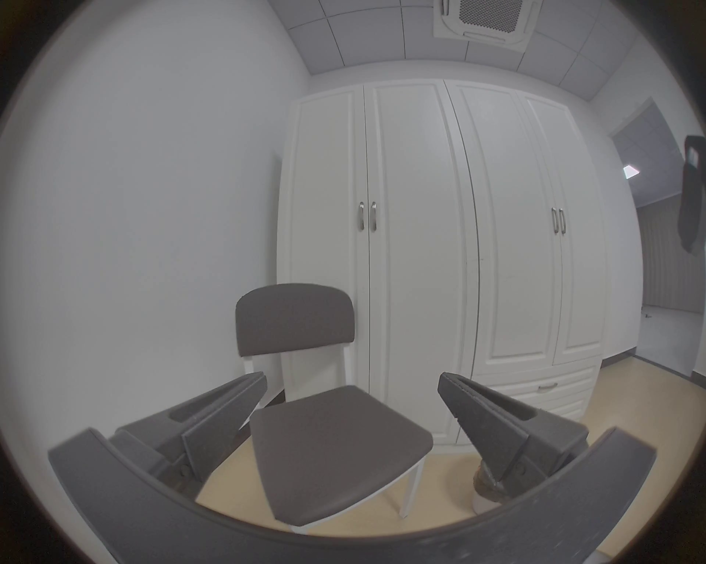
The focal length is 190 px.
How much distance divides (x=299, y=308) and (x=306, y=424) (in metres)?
0.331

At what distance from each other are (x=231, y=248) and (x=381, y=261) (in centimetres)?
65.3

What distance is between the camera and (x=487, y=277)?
0.593 m

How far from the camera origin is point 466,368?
24.23 inches

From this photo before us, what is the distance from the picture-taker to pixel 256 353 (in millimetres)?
486

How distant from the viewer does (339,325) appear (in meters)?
0.631

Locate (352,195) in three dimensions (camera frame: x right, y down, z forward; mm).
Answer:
(-2, -334, 695)

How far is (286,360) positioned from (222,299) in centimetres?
38.2

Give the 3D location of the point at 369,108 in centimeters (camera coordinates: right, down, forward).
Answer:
(7.4, -78.2, 66.4)

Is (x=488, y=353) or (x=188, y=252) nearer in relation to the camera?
(x=188, y=252)

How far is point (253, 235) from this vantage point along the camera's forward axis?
891 mm

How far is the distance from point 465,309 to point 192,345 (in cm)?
99.8

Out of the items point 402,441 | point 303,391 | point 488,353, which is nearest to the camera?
point 402,441

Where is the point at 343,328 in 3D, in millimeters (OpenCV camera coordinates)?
(-32, 158, 640)

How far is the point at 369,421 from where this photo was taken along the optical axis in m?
0.440

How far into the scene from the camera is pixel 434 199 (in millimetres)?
627

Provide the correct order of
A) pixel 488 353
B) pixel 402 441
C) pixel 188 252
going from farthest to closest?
pixel 488 353 → pixel 188 252 → pixel 402 441

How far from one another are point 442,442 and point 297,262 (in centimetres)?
101.3

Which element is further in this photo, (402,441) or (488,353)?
(488,353)

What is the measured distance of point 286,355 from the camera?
0.776 meters

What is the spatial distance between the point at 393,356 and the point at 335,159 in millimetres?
822

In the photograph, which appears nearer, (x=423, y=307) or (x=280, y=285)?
(x=280, y=285)

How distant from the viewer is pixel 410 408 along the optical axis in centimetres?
66.7
